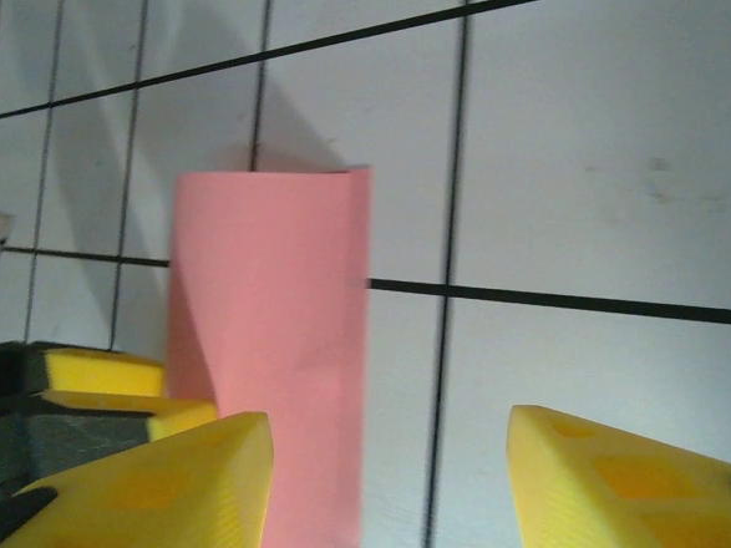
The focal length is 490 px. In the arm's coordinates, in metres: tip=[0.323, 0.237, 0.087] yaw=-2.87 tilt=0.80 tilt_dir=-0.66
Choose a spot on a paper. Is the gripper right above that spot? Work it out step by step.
Paper: at (270, 324)
Where the gripper would land: (510, 390)
Error right in the image ≈ -0.100 m
Error up in the image ≈ 0.024 m
Image right, in the arm's axes = (cos(yaw), sin(yaw)) = (cos(-2.87), sin(-2.87)) = (-0.963, -0.268)
Image up, in the arm's axes = (-sin(yaw), cos(yaw)) = (0.268, -0.963)
Move = error right · image right + error up · image up = -0.100 · (-0.963, -0.268) + 0.024 · (0.268, -0.963) = (0.103, 0.004) m
Goal = tip + move = (0.323, 0.237) + (0.103, 0.004) = (0.426, 0.241) m
Distance to move = √(0.103² + 0.004²) = 0.103 m
Lined up (within 0.02 m)? 0.103 ≥ 0.02, so no
